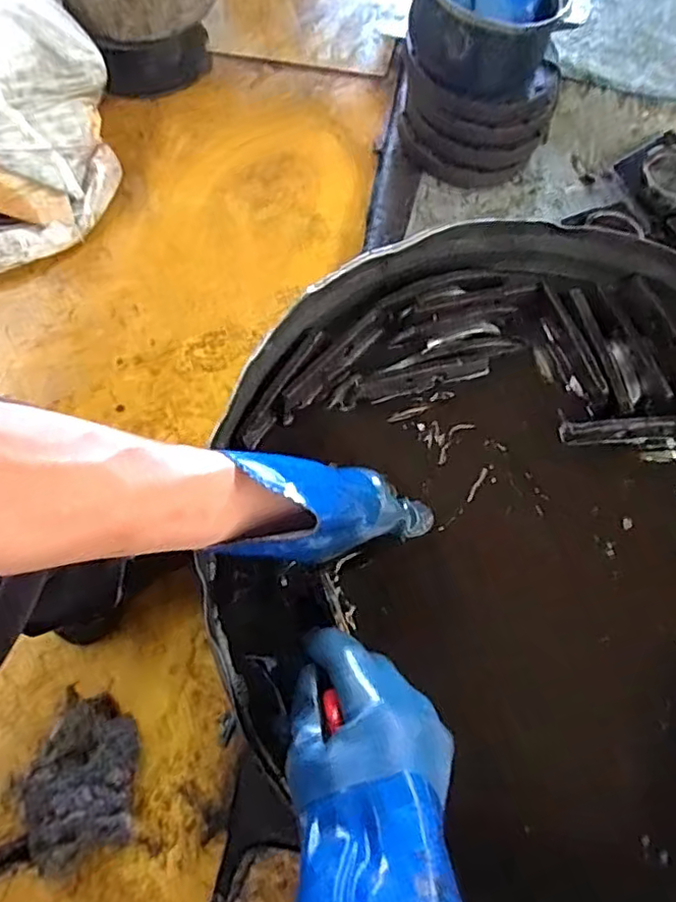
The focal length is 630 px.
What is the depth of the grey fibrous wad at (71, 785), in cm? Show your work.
Edge pixels: (74, 691), (54, 879)
Real size ≈ 22.8 cm
Size in pixels = sqrt((74 - 54)^2 + (879 - 691)^2) = 189 px
Distance = focal length * real size / size in pixels = 630 * 22.8 / 189 = 76.0 cm
